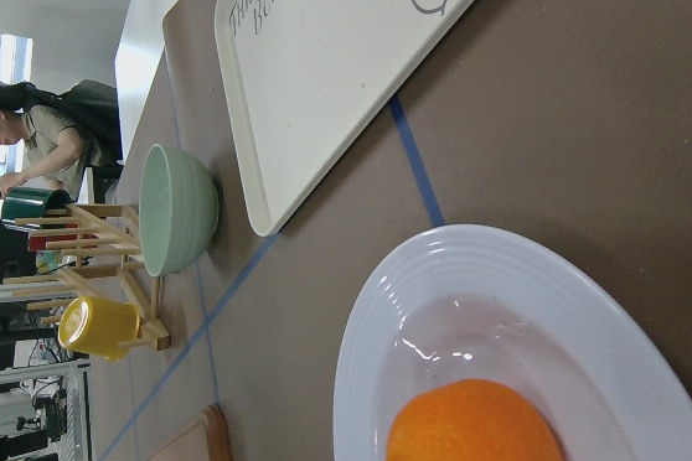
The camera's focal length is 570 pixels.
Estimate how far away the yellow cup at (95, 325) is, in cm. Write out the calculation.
True size ~ 9.2 cm
Edge pixels: (62, 317), (136, 336)
Size in pixels = sqrt((136 - 62)**2 + (336 - 317)**2) = 76 px
Distance = focal length * true size / size in pixels = 570 * 9.2 / 76 = 69.0 cm
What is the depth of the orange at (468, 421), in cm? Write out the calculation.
True size ~ 6.1 cm
Edge pixels: (394, 421), (545, 421)
Size in pixels = 545 - 394 = 151 px
Distance = focal length * true size / size in pixels = 570 * 6.1 / 151 = 23.0 cm
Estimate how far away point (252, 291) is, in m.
0.511
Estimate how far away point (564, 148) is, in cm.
24.1
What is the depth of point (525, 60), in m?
0.260
